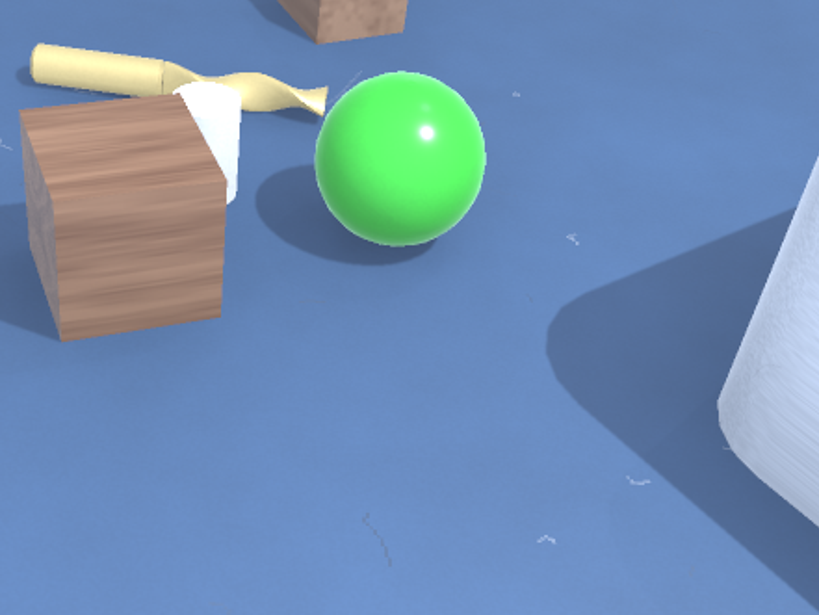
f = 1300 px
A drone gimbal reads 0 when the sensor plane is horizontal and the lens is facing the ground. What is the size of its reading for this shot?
approximately 52°
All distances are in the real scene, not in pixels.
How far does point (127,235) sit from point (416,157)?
approximately 0.061 meters
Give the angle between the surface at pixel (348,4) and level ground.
approximately 90°
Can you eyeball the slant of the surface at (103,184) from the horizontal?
approximately 0°
